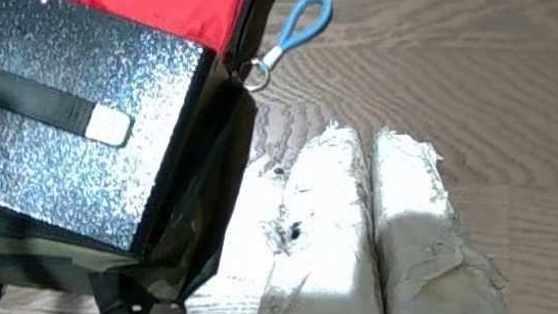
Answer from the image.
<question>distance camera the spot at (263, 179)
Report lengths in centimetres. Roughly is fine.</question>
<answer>64</answer>
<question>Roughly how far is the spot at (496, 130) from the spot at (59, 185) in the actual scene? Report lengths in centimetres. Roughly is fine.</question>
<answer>40</answer>
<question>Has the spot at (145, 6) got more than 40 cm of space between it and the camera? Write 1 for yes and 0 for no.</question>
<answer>1</answer>
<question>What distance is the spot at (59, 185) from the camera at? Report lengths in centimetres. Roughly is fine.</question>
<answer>50</answer>
